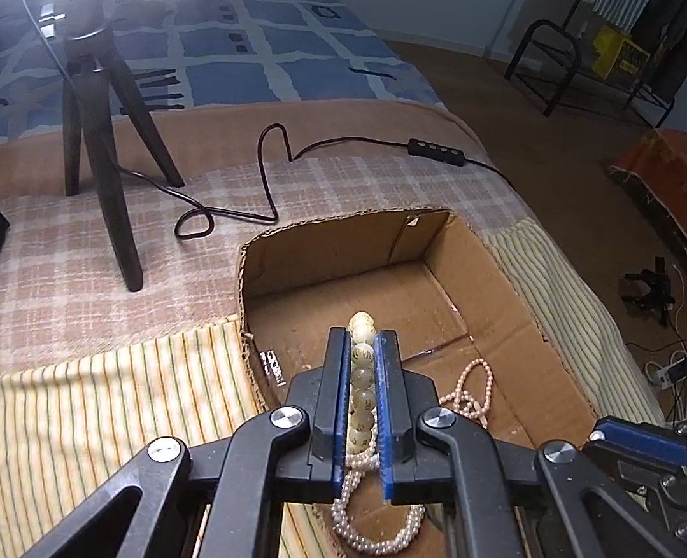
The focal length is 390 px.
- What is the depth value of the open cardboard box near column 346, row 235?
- Close to 262 millimeters.
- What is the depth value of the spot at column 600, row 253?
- Close to 994 millimeters.
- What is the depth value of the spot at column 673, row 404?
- Close to 677 millimeters.
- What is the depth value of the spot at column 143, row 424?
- Close to 204 millimeters.
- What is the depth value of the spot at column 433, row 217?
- Close to 282 millimeters.
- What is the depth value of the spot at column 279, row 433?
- Close to 74 millimeters.
